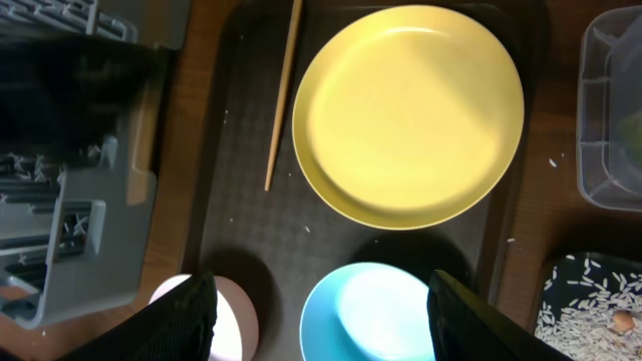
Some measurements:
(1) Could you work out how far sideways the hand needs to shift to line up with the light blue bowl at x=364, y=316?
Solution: Right by 4.0 cm
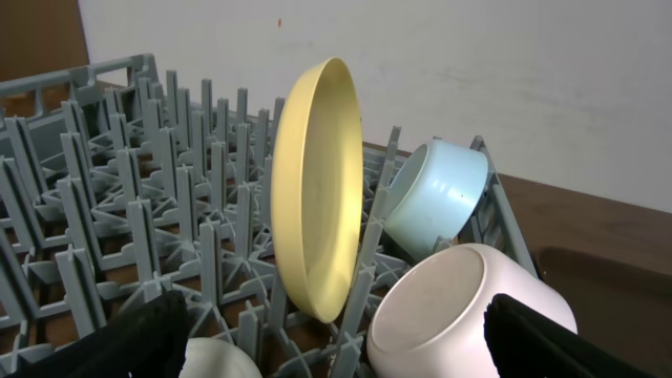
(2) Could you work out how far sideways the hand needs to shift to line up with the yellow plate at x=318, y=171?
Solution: Left by 1.5 cm
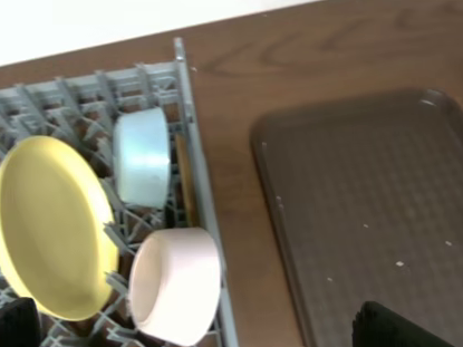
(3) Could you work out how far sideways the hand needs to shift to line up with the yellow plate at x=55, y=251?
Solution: Left by 14.5 cm
